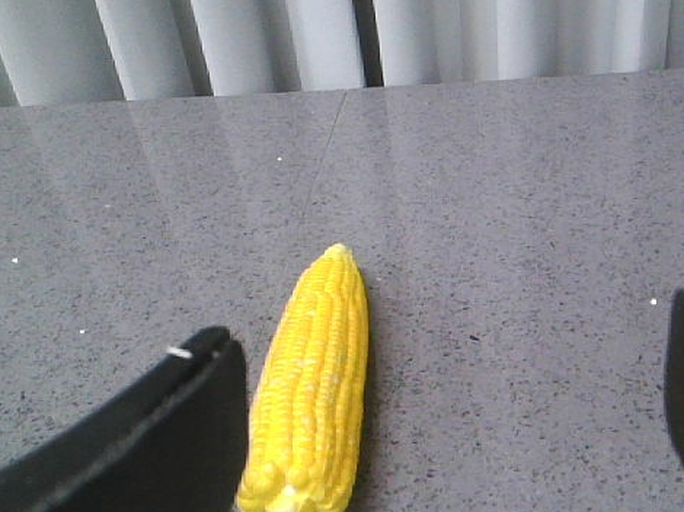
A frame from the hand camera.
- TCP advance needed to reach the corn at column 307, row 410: 0.15 m
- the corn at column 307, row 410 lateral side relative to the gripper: left
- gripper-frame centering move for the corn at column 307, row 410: 0.06 m left, then 0.13 m down
